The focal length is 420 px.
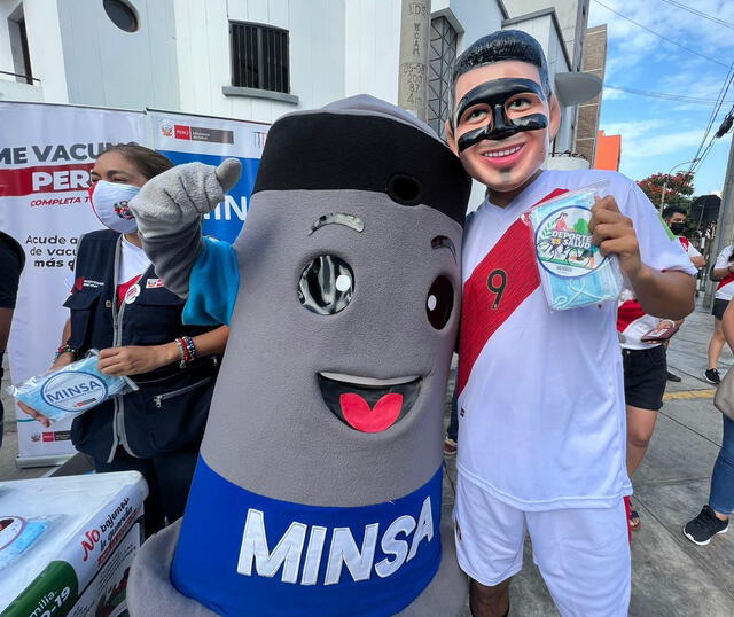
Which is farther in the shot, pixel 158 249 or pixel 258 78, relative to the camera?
pixel 258 78

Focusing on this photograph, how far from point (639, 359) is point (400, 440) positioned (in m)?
1.75

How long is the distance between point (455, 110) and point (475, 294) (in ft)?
1.70

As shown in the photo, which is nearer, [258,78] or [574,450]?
[574,450]

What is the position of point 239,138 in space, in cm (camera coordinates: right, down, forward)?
(-99, -131, 326)

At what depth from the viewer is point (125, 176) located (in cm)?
148

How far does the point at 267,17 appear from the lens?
21.3 ft

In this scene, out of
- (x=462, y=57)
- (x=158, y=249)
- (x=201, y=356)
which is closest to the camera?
(x=158, y=249)

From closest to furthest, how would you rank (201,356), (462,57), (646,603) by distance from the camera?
(462,57)
(201,356)
(646,603)

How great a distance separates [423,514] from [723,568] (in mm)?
1997

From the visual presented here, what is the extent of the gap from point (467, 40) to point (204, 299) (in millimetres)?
8566

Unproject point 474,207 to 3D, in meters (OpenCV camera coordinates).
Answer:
(2.02, -1.92, 7.98)

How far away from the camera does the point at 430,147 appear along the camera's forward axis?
1084 mm

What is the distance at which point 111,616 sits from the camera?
1.26m

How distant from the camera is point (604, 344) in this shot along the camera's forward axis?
116 centimetres

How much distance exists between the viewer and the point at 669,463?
3.06 metres

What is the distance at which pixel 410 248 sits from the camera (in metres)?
1.04

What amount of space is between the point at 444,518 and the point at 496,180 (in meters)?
1.98

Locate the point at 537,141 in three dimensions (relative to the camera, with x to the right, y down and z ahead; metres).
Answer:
(0.45, -0.44, 1.11)

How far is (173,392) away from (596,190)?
143cm

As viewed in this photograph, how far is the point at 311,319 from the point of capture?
1.00 metres

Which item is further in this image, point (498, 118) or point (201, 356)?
point (201, 356)

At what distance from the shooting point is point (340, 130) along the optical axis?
1015mm
